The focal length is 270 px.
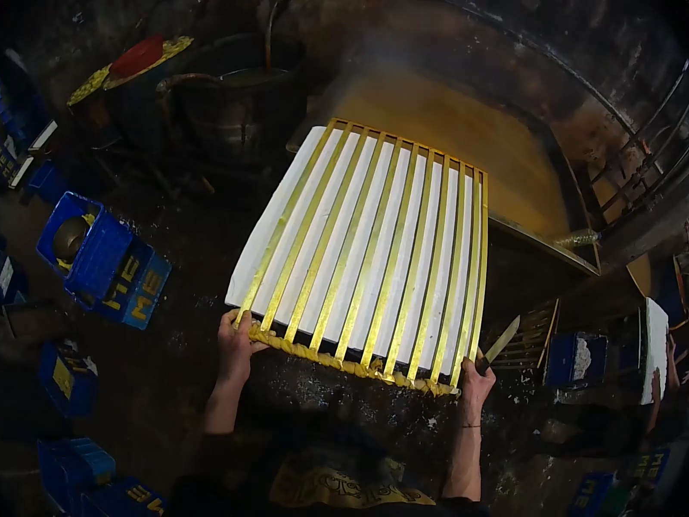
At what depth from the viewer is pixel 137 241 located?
106.6 cm

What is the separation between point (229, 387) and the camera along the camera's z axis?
1.159 ft

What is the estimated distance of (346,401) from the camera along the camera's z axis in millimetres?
1222

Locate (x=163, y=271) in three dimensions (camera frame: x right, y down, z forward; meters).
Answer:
(-1.087, 0.075, 1.336)

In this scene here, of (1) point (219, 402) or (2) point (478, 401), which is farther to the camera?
(2) point (478, 401)

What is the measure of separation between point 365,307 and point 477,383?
26.8cm

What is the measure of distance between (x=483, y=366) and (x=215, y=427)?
50.4cm

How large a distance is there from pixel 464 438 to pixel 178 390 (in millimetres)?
1529

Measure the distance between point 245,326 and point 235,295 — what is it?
0.244 feet

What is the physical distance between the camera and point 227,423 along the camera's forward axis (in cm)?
33.8

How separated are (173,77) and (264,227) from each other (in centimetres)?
78.5

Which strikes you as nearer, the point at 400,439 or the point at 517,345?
the point at 400,439

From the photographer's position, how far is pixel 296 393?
1233 mm

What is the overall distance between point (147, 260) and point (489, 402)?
7.199ft

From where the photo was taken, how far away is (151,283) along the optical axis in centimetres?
123.2

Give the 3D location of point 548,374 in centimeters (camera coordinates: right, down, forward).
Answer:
(134.4, 74.1, 122.5)

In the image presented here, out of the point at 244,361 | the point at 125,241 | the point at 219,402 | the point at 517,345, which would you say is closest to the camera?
the point at 219,402

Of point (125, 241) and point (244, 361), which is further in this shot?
point (125, 241)

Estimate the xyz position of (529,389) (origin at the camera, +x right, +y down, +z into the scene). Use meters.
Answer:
(1.288, 0.888, 1.333)

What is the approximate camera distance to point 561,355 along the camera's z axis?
1.16 metres

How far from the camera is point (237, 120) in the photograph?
2.752 ft

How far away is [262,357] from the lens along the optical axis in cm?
132.7

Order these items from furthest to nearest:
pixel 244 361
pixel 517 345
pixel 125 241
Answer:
pixel 517 345
pixel 125 241
pixel 244 361
